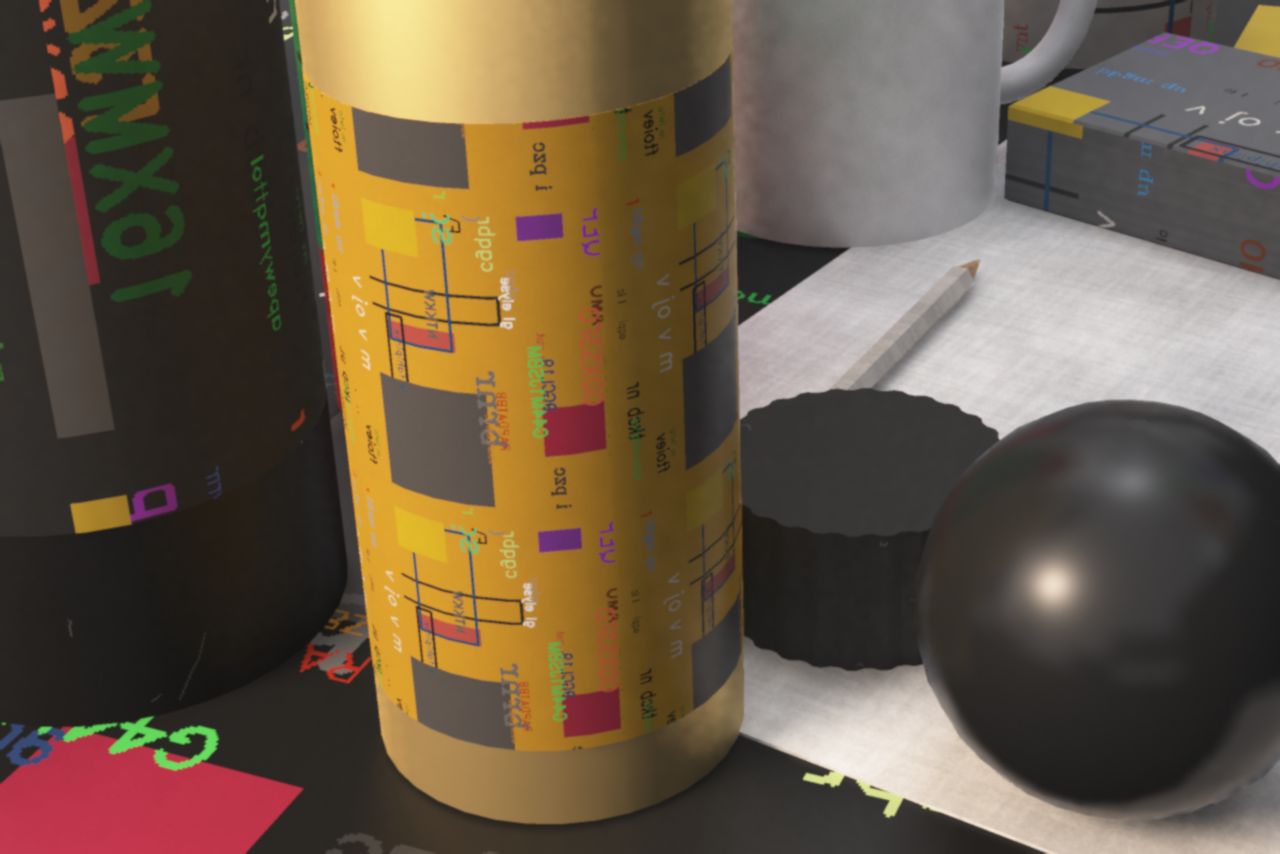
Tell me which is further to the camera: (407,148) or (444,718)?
(444,718)

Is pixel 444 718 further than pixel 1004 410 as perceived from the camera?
No

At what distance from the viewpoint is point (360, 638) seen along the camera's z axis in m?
0.406

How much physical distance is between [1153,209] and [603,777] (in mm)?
262

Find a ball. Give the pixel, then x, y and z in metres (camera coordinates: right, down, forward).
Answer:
[1111,609], at (0.068, 0.026, 0.312)

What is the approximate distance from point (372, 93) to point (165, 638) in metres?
0.125

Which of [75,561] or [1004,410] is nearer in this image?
[75,561]

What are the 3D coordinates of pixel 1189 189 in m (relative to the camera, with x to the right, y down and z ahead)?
(0.137, -0.059, 0.534)

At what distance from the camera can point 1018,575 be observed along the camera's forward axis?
1.047ft

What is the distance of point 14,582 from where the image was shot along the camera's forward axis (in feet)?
1.214

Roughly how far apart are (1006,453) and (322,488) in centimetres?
13.5

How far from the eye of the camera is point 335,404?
490 mm

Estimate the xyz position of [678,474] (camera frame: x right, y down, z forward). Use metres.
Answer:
(0.006, 0.007, 0.332)

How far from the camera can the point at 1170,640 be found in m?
0.311

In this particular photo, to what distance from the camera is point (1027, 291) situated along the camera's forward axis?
0.527 metres

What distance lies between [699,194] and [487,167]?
3.4 centimetres

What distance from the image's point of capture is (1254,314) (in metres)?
0.511

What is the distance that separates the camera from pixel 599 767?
0.350 meters
